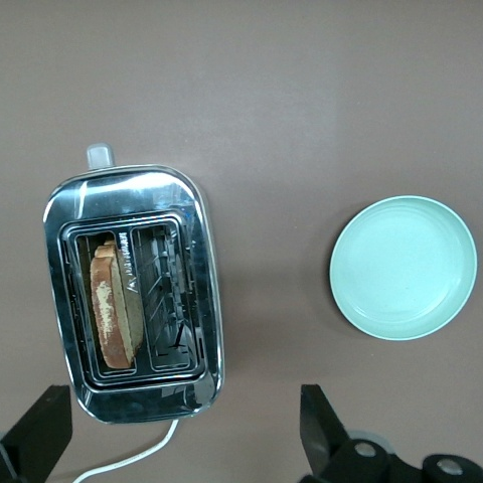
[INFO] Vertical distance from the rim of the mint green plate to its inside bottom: 1.5cm
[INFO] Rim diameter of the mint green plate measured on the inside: 18.6cm
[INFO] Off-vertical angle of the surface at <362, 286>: 88 deg
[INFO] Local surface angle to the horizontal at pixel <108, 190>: 6 deg
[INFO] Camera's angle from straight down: 8 deg
